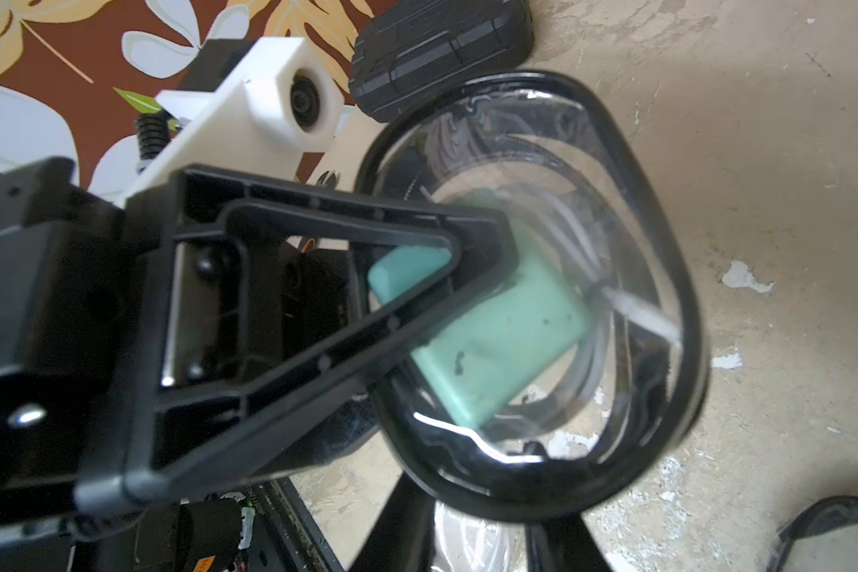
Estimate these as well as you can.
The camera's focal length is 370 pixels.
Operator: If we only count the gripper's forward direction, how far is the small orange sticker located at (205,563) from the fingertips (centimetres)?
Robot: 12.5 cm
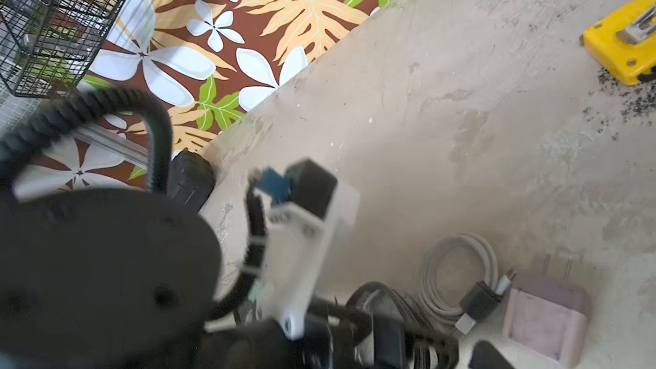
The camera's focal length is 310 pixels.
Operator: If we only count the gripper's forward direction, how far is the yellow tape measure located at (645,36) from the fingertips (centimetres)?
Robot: 18.3 cm
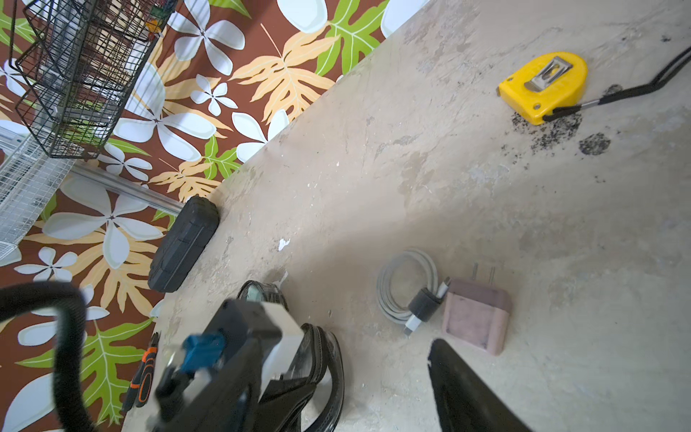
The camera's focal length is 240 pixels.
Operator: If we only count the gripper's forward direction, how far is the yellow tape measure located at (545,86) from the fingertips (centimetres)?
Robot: 18.1 cm
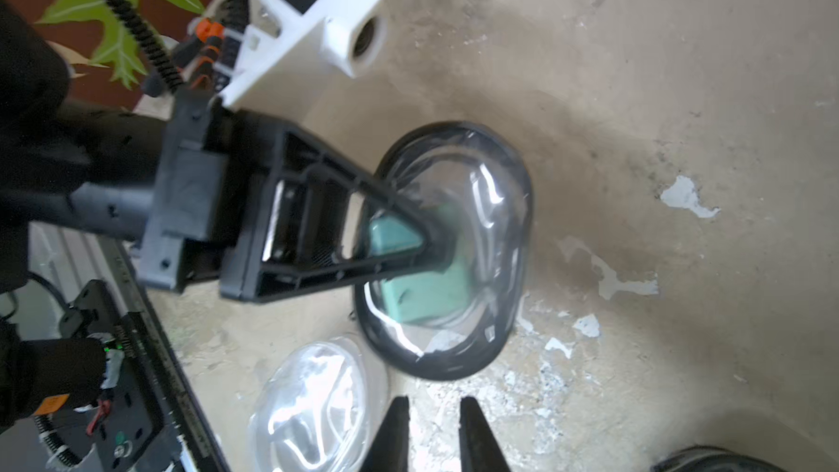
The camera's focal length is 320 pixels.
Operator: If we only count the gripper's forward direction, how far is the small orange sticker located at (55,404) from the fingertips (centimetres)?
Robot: 12.5 cm
